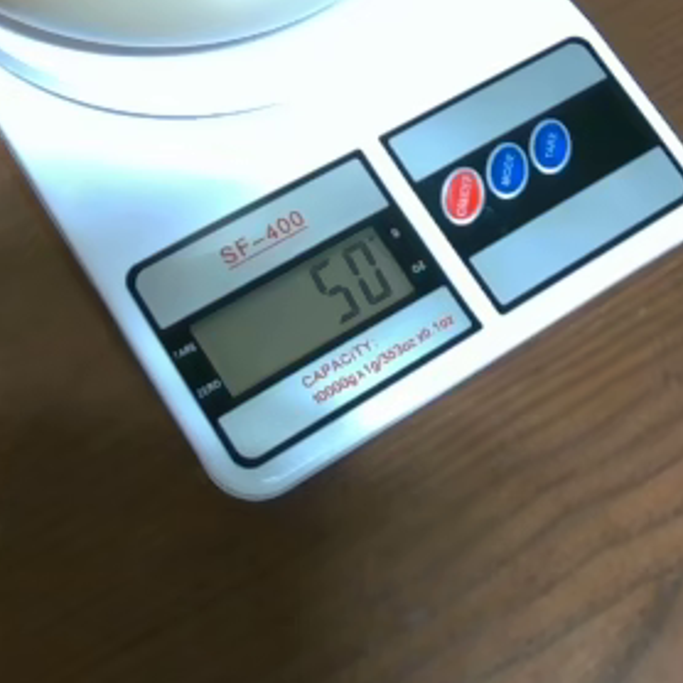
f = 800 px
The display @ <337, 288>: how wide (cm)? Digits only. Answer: 1.9
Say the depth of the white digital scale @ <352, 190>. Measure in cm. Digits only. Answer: 19.7
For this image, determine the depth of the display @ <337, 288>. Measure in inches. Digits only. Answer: 7.5
